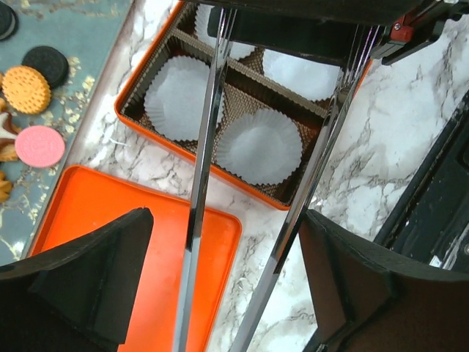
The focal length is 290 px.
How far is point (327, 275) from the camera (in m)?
0.106
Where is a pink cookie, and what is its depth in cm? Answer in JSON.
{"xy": [39, 146], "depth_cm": 29.9}
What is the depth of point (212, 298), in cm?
31.1
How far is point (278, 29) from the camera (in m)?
0.146
